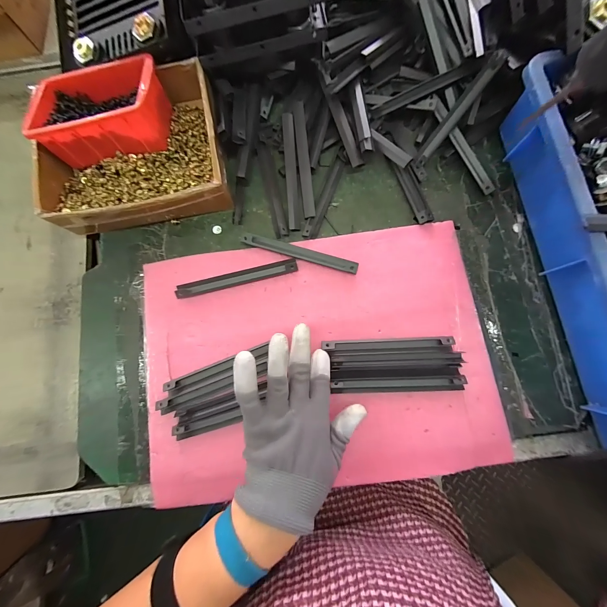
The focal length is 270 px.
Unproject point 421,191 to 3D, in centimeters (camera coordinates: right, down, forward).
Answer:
(15.1, -14.3, 33.8)

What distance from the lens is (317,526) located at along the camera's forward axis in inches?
11.86

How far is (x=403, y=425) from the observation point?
0.291 m

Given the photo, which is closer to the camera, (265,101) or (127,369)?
(127,369)

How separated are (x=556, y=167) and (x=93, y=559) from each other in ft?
4.810

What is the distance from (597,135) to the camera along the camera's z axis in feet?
0.912

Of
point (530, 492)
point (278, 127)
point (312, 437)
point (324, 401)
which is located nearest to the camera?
point (312, 437)

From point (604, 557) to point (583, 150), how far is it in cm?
131.8

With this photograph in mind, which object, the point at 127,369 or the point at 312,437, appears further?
the point at 127,369

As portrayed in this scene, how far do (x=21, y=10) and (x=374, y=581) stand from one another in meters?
0.792

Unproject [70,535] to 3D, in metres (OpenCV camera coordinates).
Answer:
(-0.744, 0.743, 0.849)

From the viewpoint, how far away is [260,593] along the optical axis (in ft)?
0.725

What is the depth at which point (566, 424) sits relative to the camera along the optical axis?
29.0cm

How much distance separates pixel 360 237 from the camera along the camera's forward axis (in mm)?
333

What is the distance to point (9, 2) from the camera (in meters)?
0.363

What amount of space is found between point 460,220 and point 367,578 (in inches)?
14.57

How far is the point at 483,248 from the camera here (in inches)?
12.85

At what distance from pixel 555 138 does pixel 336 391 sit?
0.338m

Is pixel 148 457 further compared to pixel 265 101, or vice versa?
pixel 265 101

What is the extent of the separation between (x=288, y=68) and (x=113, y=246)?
1.036 ft

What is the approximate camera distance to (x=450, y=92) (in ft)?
1.102

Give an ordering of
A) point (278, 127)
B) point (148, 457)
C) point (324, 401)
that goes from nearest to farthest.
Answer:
point (324, 401) < point (148, 457) < point (278, 127)

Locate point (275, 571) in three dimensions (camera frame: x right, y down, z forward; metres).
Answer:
(-0.025, 0.236, 0.234)
